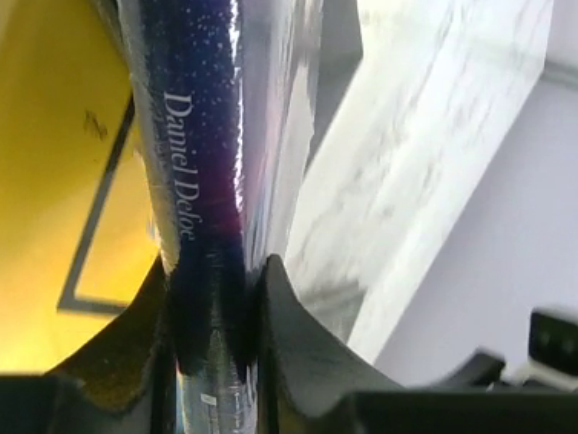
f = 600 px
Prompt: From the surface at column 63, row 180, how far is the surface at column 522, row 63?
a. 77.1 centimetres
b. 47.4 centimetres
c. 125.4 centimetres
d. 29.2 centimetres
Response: a

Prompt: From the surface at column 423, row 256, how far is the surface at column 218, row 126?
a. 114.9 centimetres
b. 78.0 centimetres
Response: b

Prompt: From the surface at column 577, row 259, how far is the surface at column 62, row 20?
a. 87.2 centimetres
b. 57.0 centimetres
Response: a

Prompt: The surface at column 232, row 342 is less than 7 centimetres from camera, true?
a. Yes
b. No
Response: b

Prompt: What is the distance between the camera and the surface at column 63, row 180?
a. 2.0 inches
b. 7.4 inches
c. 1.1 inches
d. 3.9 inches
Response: b

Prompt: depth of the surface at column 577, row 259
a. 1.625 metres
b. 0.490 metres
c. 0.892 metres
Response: c

